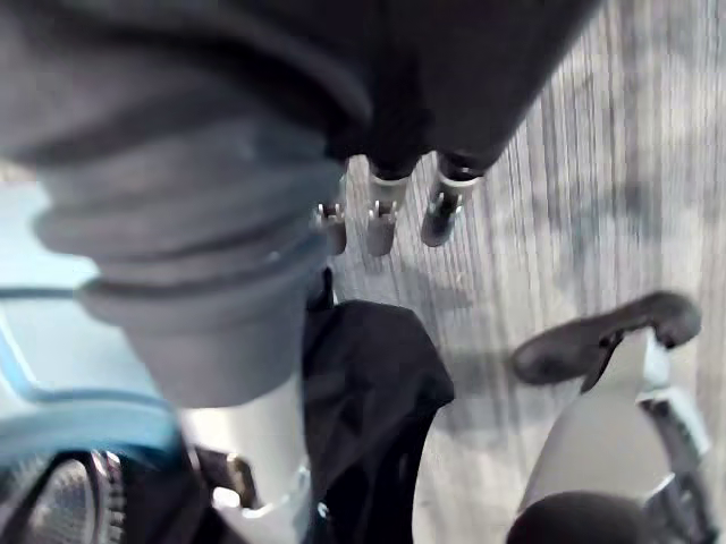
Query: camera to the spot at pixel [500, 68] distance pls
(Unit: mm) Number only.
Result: 60
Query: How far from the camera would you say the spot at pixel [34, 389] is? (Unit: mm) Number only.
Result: 210
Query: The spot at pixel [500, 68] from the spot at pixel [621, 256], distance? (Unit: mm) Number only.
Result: 440
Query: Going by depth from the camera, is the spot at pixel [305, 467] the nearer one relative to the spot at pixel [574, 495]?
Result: yes
